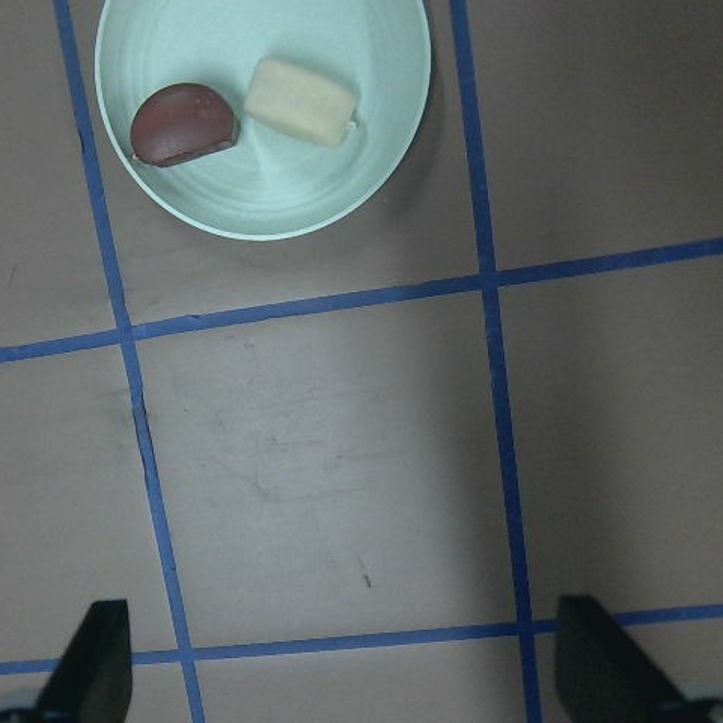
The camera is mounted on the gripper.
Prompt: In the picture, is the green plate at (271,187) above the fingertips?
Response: Yes.

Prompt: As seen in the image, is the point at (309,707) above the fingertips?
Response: No.

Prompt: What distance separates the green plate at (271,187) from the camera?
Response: 0.440 m.

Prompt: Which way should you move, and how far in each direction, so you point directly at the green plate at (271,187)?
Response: It needs 0.020 m left and 0.139 m up.

